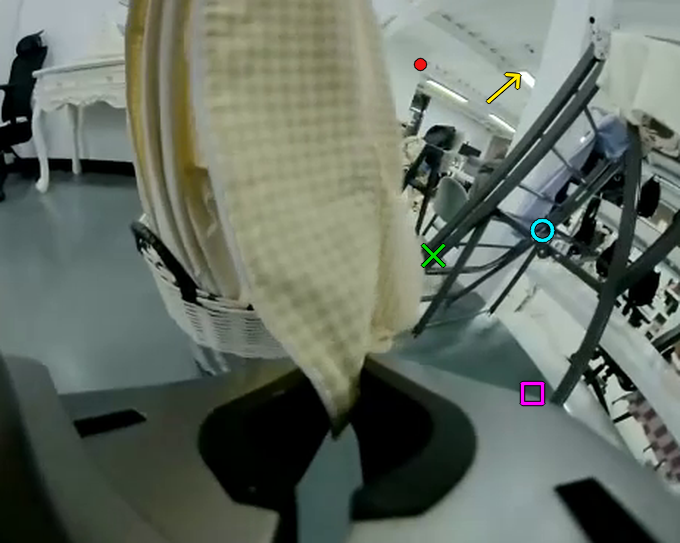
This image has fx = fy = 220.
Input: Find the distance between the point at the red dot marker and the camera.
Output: That's 290.1 centimeters.
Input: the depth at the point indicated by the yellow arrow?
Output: That's 182.5 centimeters.
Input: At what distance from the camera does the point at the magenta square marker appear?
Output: 65.3 centimeters from the camera.
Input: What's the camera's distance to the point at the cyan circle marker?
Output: About 53.0 centimeters.
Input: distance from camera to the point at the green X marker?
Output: I'd say 50.4 centimeters.
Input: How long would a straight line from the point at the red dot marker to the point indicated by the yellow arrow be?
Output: Estimated: 187.2 centimeters.
